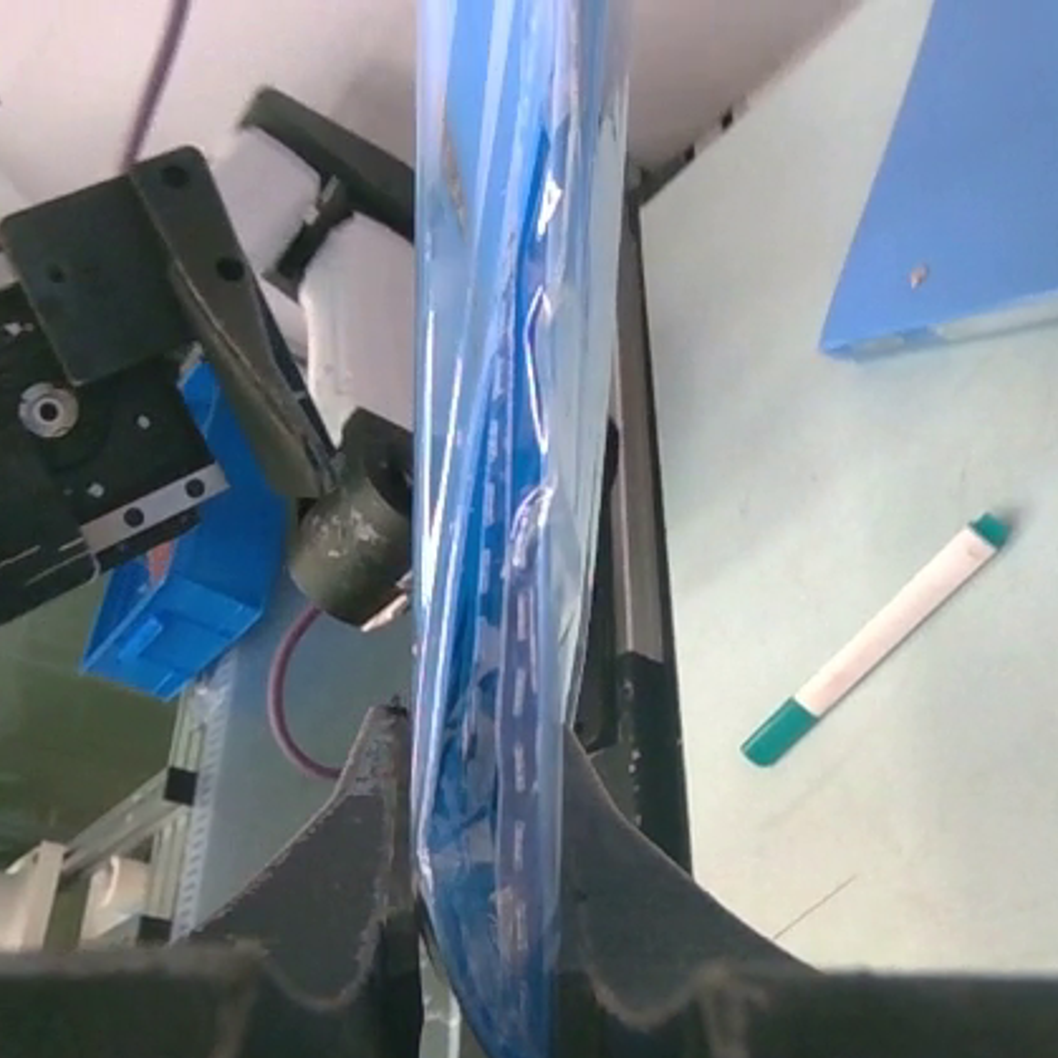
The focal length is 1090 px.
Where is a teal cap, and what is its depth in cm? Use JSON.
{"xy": [789, 725], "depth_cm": 40.3}
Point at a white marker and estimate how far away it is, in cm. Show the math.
Pixel: (980, 541)
Edges: (751, 761), (1000, 521)
Apparent size = √((1000 − 751)² + (761 − 521)²) = 346 px
Real size ≈ 12.2 cm
Depth = focal length × real size ÷ apparent size = 1090 × 12.2 ÷ 346 = 38.4 cm
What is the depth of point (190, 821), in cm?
87.6
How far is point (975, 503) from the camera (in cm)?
37.8
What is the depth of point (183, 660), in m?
0.93
